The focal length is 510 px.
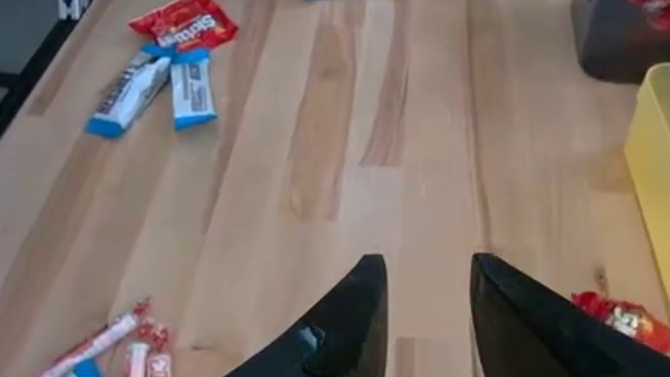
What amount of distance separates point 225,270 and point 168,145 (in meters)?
0.12

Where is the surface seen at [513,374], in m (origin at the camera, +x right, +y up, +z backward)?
(0.029, -0.030, -0.079)

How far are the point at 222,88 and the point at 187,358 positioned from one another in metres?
0.23

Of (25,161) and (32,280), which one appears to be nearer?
(32,280)

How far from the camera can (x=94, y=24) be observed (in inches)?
20.22

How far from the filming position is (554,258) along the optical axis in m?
0.32

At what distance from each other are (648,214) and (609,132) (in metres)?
0.08

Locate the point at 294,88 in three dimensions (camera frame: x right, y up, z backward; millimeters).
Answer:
(-32, 83, -432)

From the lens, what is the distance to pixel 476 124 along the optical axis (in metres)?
0.39

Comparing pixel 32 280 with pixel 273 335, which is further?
pixel 32 280

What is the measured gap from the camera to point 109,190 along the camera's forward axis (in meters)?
0.39

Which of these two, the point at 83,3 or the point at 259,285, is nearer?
the point at 259,285

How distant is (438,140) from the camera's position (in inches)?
15.11

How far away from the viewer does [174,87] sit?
1.384 feet

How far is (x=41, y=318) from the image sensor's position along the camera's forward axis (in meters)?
0.33

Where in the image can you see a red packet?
[625,319]

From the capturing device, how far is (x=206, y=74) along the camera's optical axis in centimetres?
43.7

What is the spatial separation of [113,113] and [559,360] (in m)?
0.41
